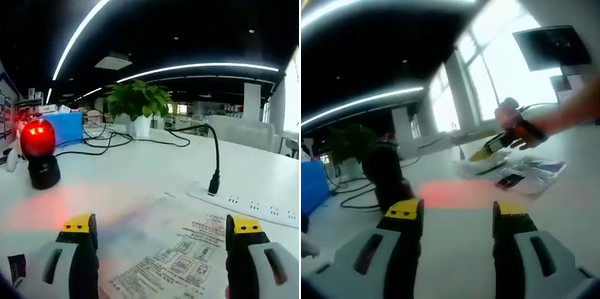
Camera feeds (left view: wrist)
The white table at 147,181 appears at a camera distance of 0.9 feet.
The potted plant at 137,106 lies at roughly 2.0 feet from the camera.
As far as I can tell, the white power strip at 253,205 is 0.5 feet from the camera.
Depth comparison of the blue box at 65,128 and the printed sheet at 175,256: the farther is the blue box.
Given pixel 164,60 and pixel 89,200, the farther one from the lens is pixel 164,60.
Measured from the camera, pixel 270,87 is 9.5 feet away.
